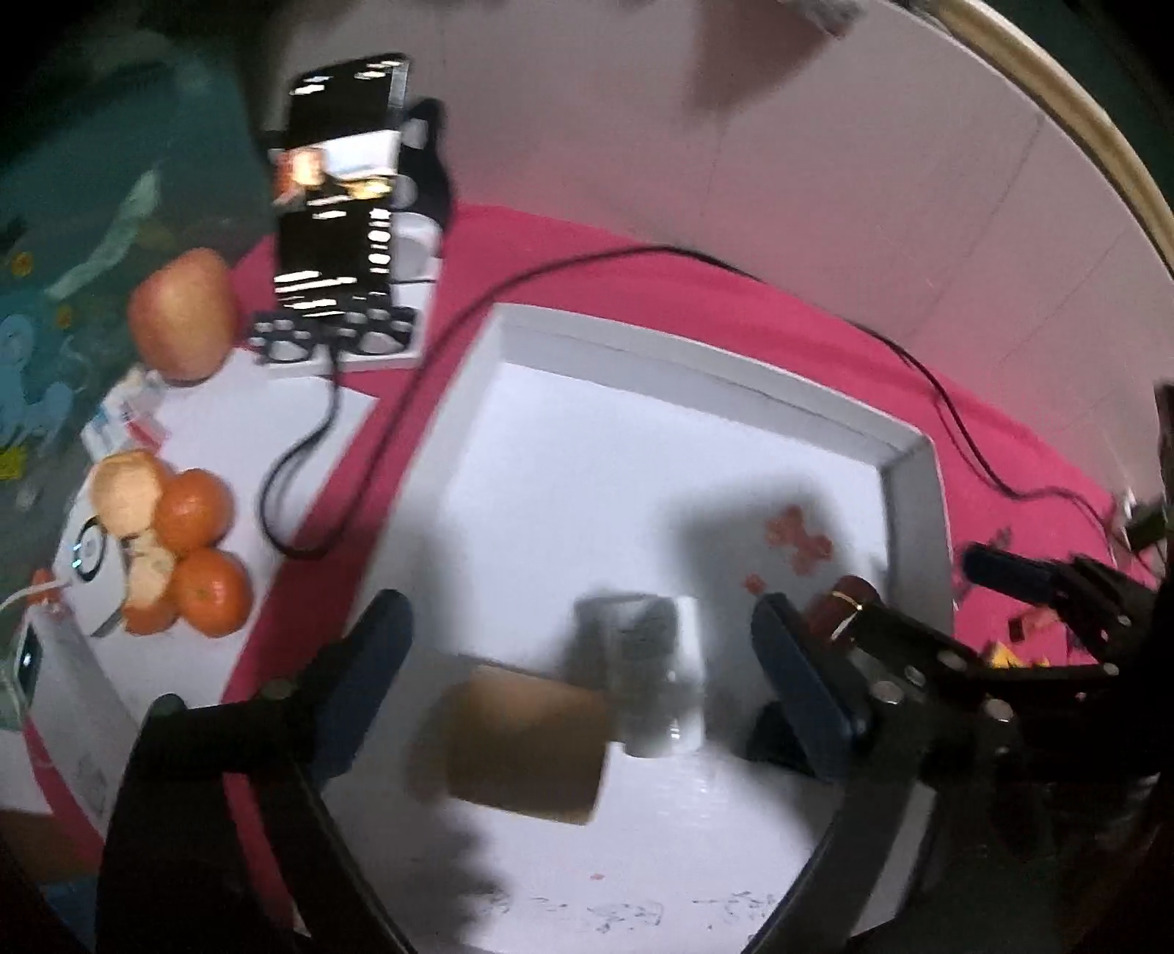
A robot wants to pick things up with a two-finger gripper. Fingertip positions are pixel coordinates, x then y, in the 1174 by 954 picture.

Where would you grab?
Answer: [[434, 715], [624, 760]]

